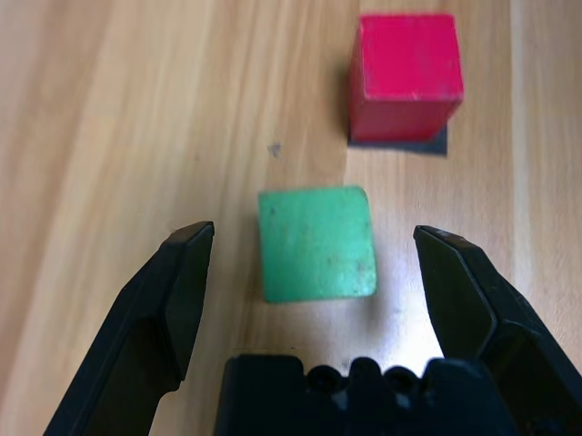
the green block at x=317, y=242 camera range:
11.9 centimeters
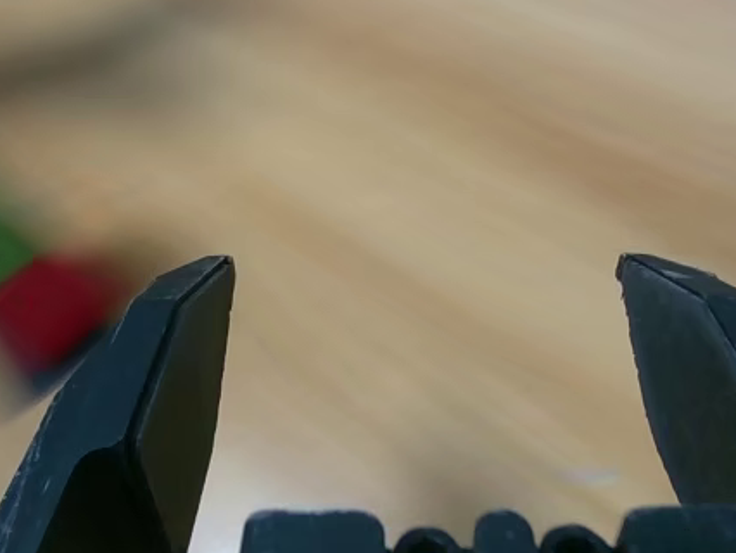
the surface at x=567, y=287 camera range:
21.7 centimeters
